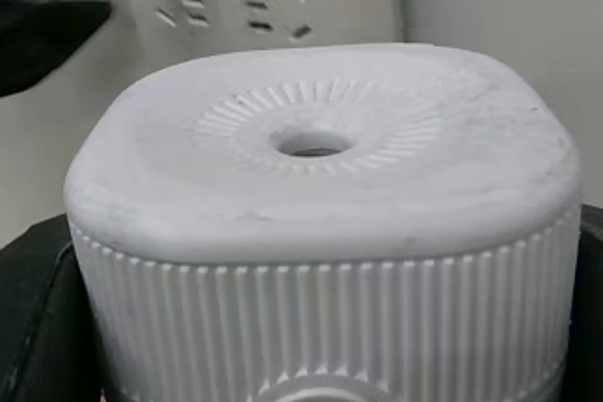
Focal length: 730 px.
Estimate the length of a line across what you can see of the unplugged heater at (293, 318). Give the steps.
True size ≈ 4.9 cm
Edges: (93, 318), (570, 318)
Apparent size = 570 − 93 = 477 px
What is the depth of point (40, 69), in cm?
20.5
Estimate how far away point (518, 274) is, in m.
0.067
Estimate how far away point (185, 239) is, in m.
0.066
